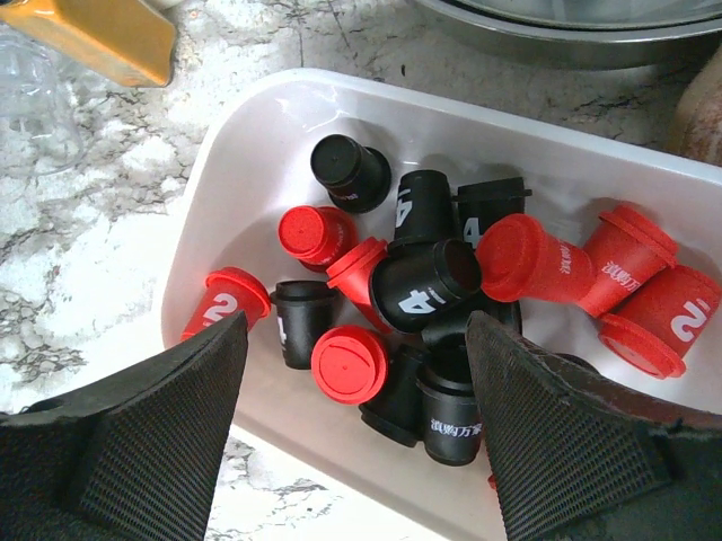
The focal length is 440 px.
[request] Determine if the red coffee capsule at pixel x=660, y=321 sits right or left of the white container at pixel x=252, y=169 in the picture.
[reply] right
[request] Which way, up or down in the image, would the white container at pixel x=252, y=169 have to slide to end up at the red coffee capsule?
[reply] down
